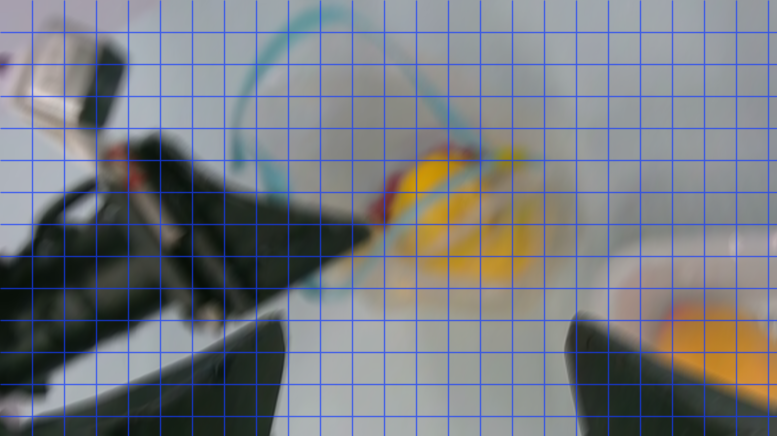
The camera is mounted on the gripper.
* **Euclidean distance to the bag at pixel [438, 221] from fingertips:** 209 millimetres
